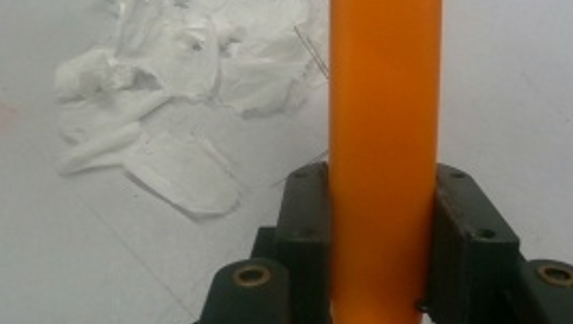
Find the distance between the scraps located at (192, 56) and the camera. Report lengths in centimetres. Number only. 26.0
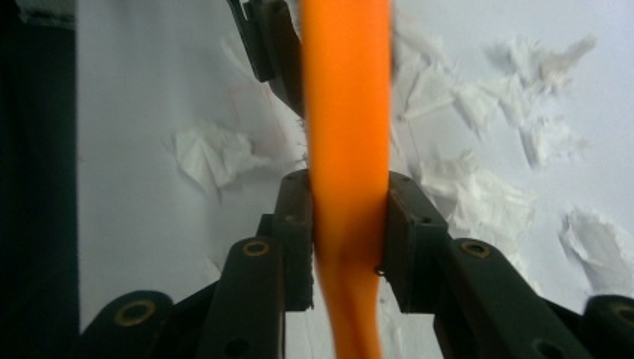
Find the distance between the handle located at (347, 150) and the camera. Report lengths in centimetres. Number only. 8.5
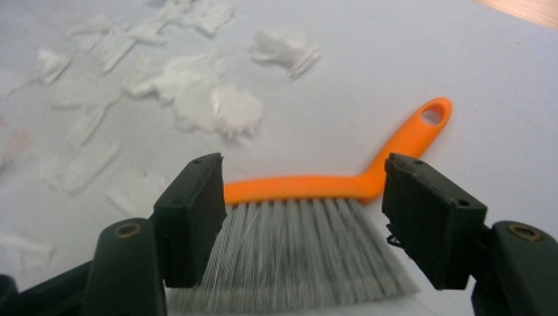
Find the distance between the brush located at (329, 231) and the camera. Report lengths in centimetres. Number only. 17.5
